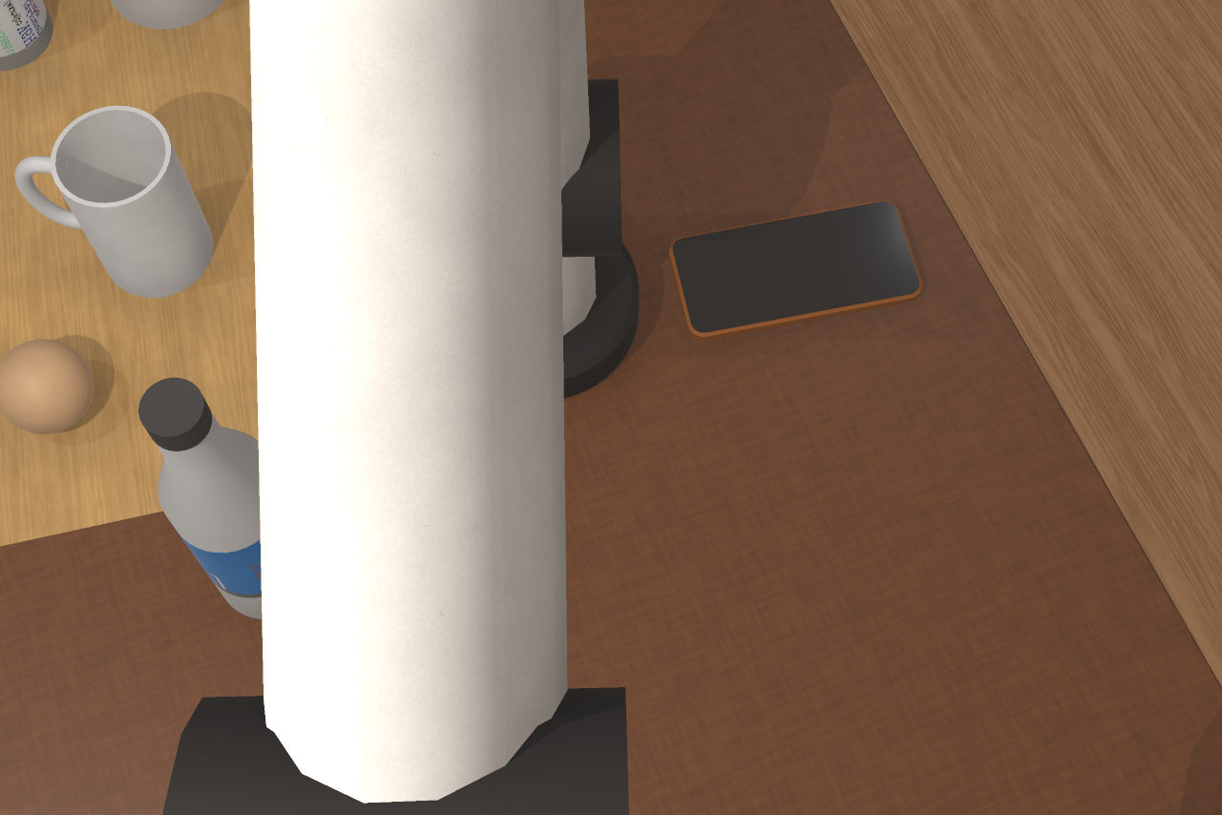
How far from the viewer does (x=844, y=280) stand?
1051 millimetres

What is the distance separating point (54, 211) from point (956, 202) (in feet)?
4.433

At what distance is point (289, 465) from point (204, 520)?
0.483 meters

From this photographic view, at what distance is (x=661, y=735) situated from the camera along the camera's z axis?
3.090 feet

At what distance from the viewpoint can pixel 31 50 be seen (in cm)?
112.8

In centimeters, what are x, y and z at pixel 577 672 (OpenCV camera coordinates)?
(-1.9, 15.1, 95.7)

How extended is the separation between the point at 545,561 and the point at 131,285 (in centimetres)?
72.9

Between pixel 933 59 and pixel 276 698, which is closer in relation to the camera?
pixel 276 698

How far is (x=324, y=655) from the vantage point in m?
0.371

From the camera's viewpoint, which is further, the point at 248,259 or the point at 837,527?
the point at 248,259

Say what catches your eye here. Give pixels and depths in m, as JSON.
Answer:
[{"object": "mug", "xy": [136, 229], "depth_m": 0.986}, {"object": "ball", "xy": [45, 386], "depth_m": 0.977}]

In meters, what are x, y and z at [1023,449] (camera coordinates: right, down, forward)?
(0.248, 0.025, 1.011)

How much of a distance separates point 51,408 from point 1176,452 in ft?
4.655

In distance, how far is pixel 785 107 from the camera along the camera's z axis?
1.114m

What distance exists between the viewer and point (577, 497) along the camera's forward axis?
3.285 ft

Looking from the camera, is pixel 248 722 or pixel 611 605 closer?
pixel 248 722

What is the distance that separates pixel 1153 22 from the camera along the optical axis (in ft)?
7.375

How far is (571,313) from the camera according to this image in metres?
0.990
